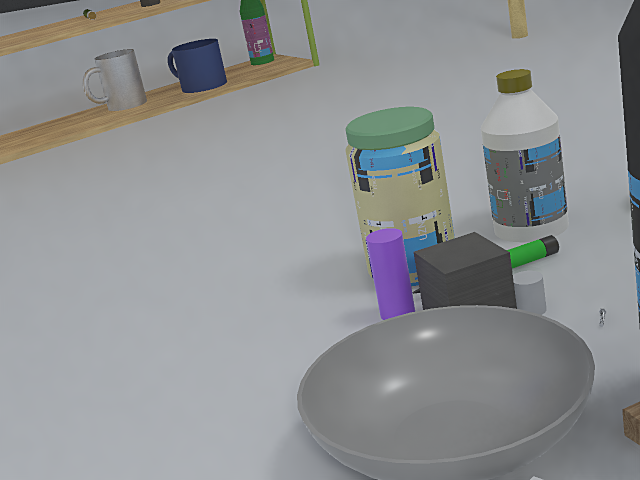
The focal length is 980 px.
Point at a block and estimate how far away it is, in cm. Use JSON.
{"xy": [465, 273], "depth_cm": 72.7}
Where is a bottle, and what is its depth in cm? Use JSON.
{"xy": [524, 162], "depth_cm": 85.2}
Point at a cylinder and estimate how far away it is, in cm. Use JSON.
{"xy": [530, 291], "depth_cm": 74.2}
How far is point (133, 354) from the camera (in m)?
0.821
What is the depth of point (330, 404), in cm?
64.1
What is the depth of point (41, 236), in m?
1.160
